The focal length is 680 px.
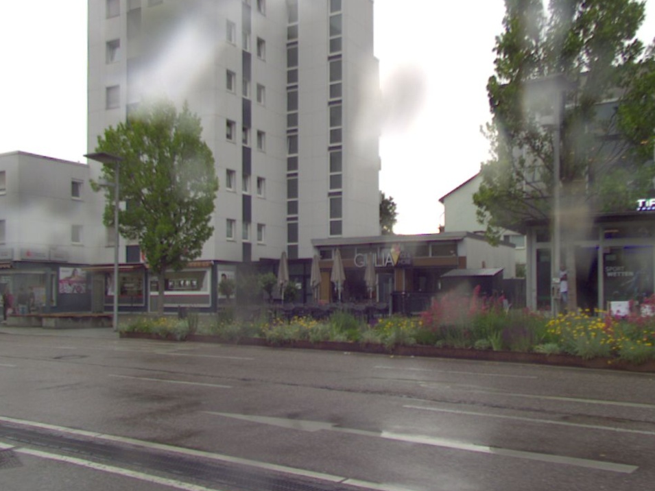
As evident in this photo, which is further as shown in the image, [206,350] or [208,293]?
[208,293]

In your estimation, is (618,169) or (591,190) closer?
(618,169)

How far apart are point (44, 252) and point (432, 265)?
22324mm

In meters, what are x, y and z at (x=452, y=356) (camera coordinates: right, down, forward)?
(2.41, 2.11, 13.23)

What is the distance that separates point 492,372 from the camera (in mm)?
10932

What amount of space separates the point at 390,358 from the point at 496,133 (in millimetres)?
8797

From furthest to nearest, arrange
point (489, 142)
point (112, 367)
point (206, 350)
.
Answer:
point (489, 142) > point (206, 350) > point (112, 367)

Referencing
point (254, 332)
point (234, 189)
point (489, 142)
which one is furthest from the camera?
point (234, 189)

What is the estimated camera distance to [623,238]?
854 inches

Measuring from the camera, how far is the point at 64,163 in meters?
41.3

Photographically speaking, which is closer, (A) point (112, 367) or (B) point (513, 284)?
(A) point (112, 367)

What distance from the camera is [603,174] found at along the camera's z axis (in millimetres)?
17817

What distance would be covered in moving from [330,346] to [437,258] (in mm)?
19357

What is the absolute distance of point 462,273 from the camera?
33821 mm

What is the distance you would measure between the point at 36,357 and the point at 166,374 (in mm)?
5151

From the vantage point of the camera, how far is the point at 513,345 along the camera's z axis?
42.4 feet

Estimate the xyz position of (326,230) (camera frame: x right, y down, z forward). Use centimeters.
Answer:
(-8, -89, 4233)

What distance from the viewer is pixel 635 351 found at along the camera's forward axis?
10.9 m

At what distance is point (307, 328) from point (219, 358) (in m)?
2.93

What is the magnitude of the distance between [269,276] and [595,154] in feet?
61.1

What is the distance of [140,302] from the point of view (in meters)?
40.2

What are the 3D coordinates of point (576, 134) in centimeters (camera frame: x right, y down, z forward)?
(685, -297, 1914)

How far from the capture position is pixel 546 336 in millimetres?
12766
